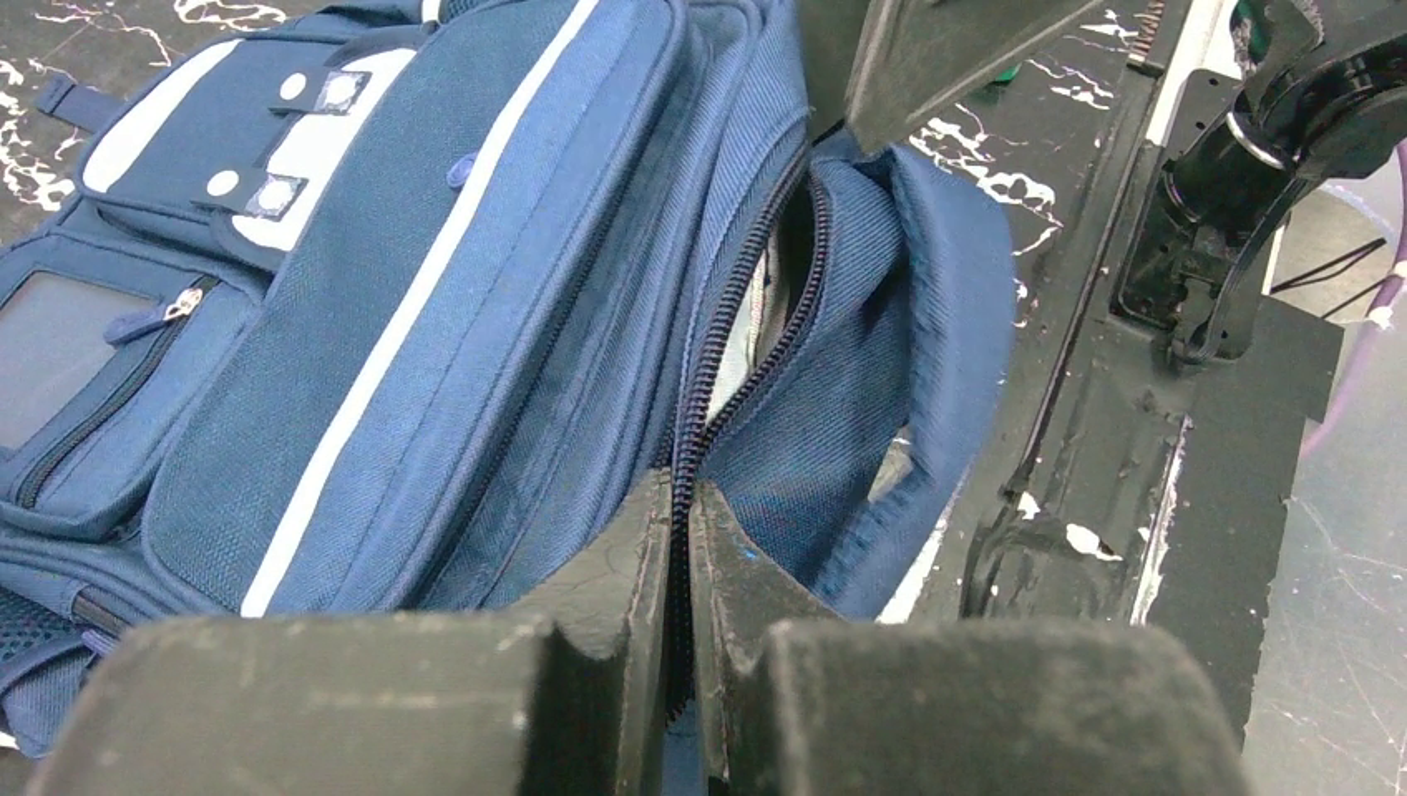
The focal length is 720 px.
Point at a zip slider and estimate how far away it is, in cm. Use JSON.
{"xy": [130, 327], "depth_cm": 30.1}
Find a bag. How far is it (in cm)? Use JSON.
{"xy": [495, 206], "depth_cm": 20.7}
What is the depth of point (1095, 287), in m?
0.398
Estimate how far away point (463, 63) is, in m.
0.251
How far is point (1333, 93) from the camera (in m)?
0.302
